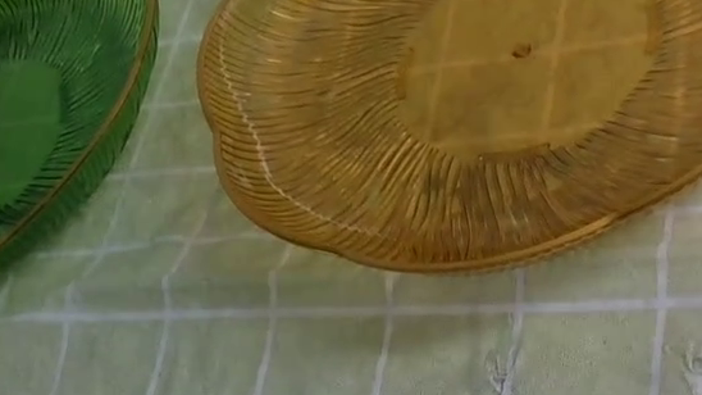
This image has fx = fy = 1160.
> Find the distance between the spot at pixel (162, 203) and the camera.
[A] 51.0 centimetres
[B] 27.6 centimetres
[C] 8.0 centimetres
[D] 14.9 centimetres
A
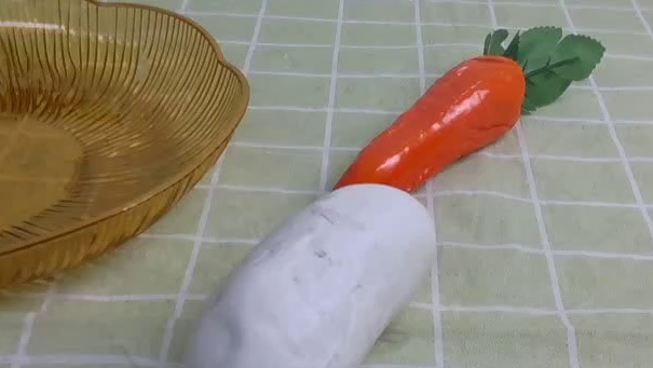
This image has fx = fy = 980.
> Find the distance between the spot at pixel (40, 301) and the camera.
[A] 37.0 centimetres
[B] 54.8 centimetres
A
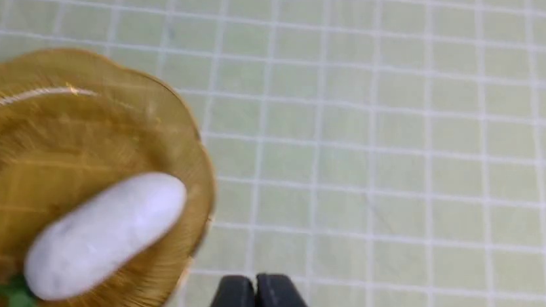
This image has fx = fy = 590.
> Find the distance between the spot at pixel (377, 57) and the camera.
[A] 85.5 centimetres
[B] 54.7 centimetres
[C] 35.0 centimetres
B
